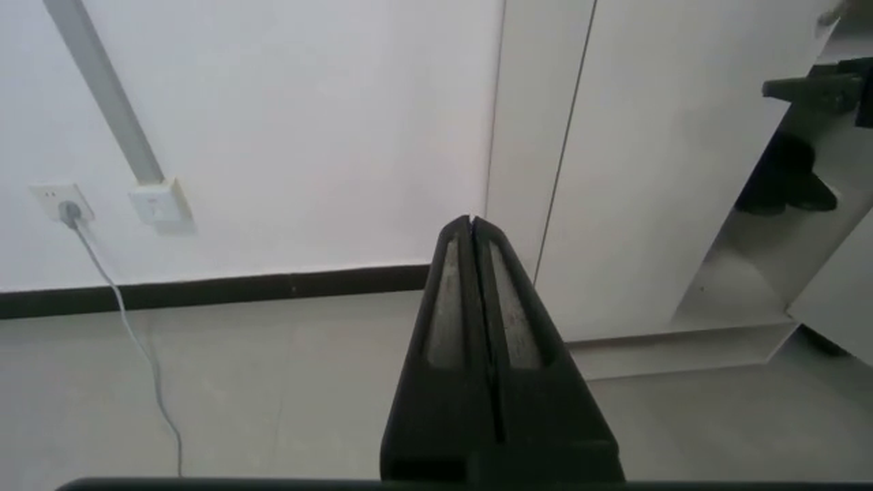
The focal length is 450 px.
* **gripper opening for the plugged wall socket at <158, 199> (millimeters):** 81
